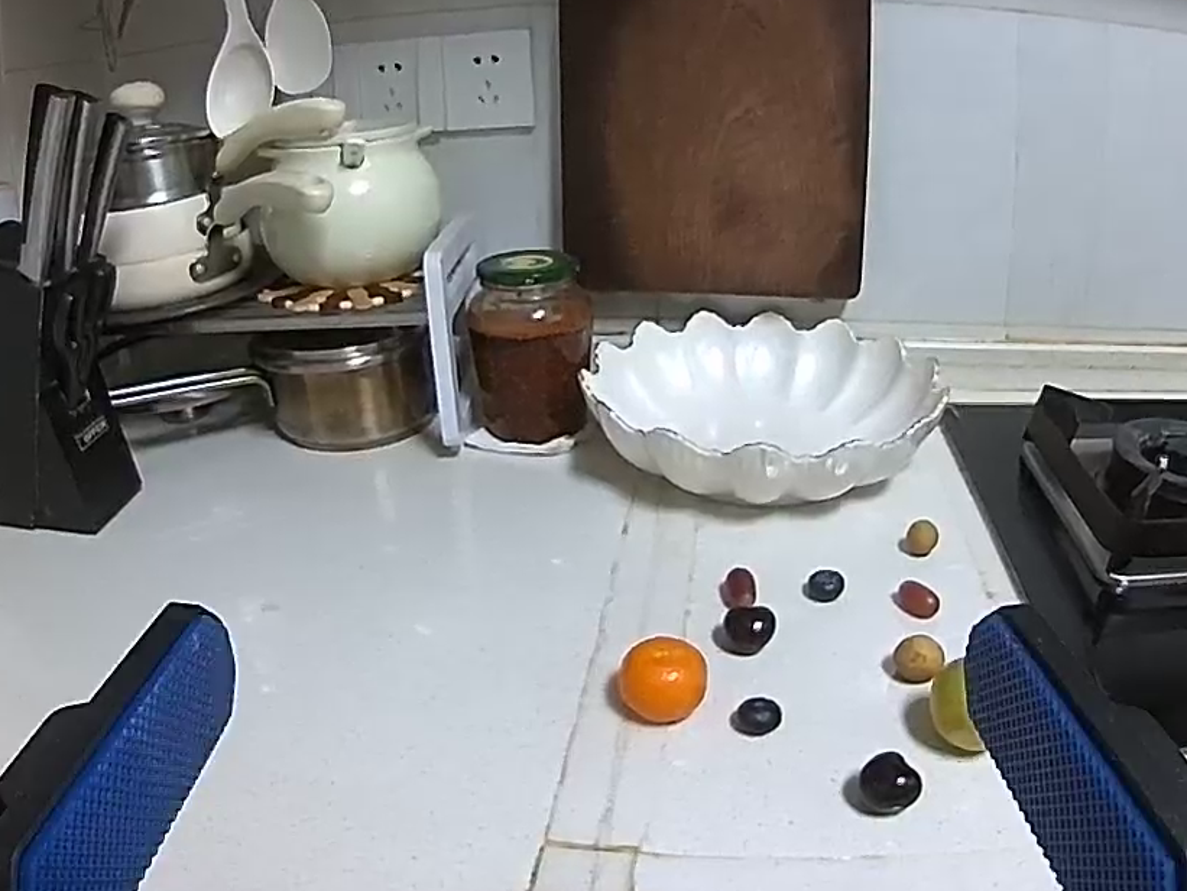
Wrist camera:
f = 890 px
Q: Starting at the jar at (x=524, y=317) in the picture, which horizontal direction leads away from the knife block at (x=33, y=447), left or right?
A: right
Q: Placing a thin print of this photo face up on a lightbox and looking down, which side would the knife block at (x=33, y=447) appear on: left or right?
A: left
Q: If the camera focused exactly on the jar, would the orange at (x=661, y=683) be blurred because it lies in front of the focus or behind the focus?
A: in front of the focus
